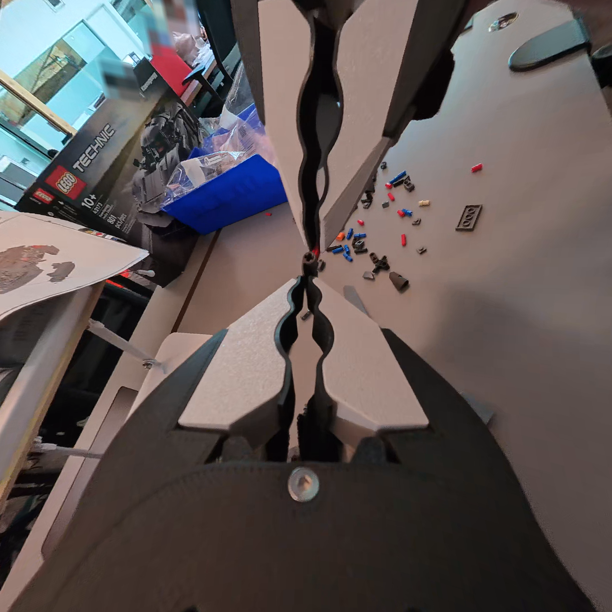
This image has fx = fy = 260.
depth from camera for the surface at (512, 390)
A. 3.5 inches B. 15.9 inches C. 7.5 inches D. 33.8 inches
C. 7.5 inches
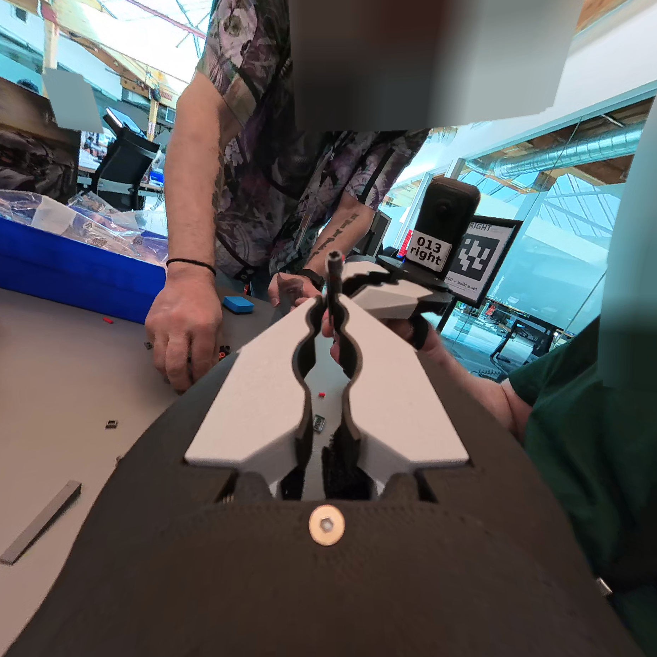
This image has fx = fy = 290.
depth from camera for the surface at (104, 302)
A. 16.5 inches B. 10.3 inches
A. 16.5 inches
